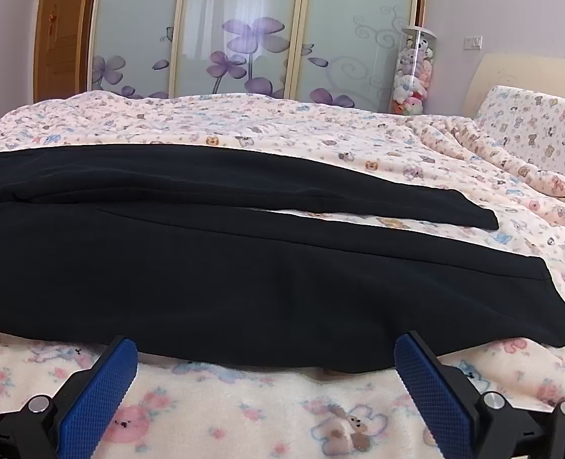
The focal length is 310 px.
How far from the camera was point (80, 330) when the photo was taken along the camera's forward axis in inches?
5.83

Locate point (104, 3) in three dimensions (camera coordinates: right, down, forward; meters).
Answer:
(-1.294, -1.739, 1.584)

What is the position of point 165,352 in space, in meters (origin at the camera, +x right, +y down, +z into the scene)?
(-0.064, 0.067, 0.152)

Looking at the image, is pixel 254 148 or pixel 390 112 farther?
pixel 390 112

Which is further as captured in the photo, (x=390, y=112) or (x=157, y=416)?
(x=390, y=112)

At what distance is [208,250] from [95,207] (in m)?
0.144

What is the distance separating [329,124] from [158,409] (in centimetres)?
98.6

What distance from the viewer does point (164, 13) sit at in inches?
67.06

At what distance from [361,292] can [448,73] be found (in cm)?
195.1

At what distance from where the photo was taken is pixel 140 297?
183 millimetres

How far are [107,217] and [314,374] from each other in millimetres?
235

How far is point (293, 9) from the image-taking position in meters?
1.764

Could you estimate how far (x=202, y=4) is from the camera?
169.9 cm

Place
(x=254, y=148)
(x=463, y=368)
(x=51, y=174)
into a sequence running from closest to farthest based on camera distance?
1. (x=463, y=368)
2. (x=51, y=174)
3. (x=254, y=148)

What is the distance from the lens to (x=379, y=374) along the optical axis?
0.161m

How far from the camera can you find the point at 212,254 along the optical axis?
9.51 inches

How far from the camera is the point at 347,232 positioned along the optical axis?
0.297 m

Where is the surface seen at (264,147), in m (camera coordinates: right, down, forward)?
(-0.031, -0.145, 0.534)

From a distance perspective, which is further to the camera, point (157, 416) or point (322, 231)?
point (322, 231)

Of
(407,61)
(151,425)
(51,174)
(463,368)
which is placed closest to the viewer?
(151,425)

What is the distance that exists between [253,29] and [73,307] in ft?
7.197

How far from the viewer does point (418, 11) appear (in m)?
1.749

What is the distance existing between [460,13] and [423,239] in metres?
1.978
